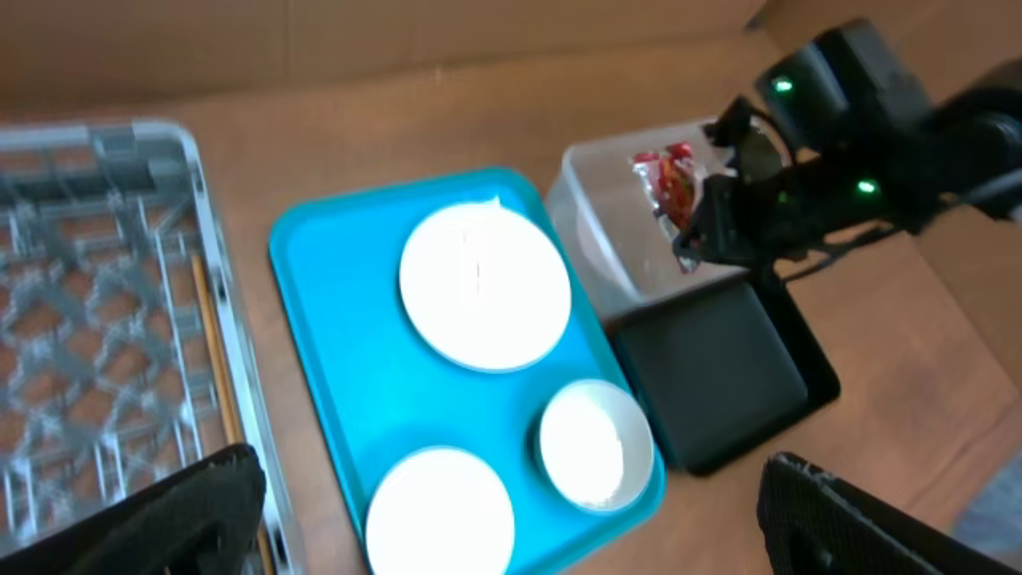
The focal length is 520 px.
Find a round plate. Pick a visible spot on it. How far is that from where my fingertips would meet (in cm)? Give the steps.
Where the fingertips would meet: at (507, 472), depth ≈ 9.5 cm
Round plate: at (484, 272), depth ≈ 56.1 cm
Forward = object depth - fingertip depth = 56.1 - 9.5 = 46.6 cm
Right of the fingertips ≈ -3.0 cm
Down from the fingertips ≈ -5.1 cm
Total distance = √(forward² + right² + down²) = √(46.6² + (-3.0)² + (-5.1)²) = 47.0 cm
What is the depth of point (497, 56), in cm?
70.4
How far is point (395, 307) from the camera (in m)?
0.52
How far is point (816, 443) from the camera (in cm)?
63.5
